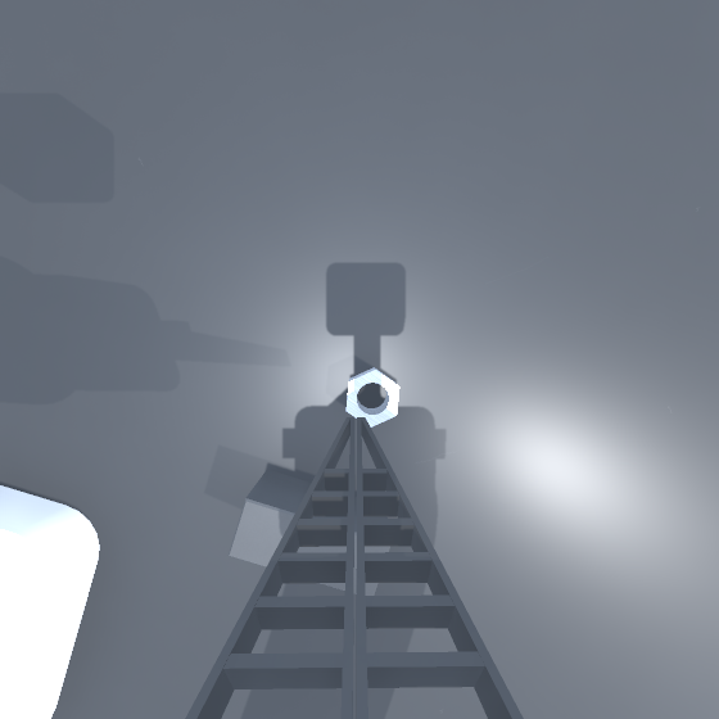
* **hand-frame displacement to point (295, 471):** Left 34 mm / down 55 mm / forward 27 mm
* **gripper advance to level with point (476, 188):** 86 mm
* **the nut range from camera:** 139 mm
* **point (191, 176) lateral offset from the gripper axis:** Left 86 mm
* **in-hand camera vertical offset from the tool axis to point (476, 188):** Up 87 mm
